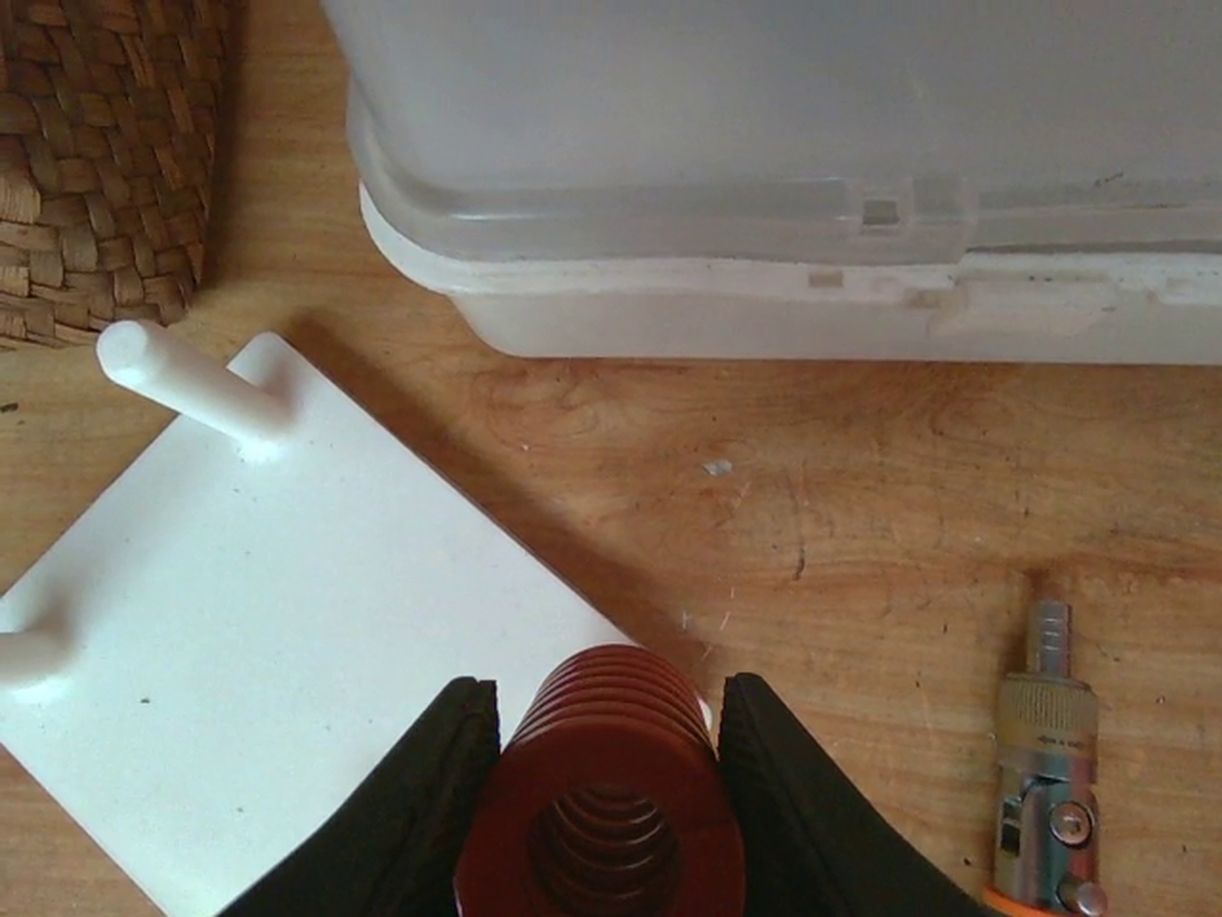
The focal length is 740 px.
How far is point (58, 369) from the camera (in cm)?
21.7
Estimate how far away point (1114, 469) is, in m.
0.208
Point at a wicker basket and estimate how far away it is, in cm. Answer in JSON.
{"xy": [107, 81], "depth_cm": 16.9}
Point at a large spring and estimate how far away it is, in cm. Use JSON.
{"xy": [604, 820], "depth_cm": 8.8}
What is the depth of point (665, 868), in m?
0.082
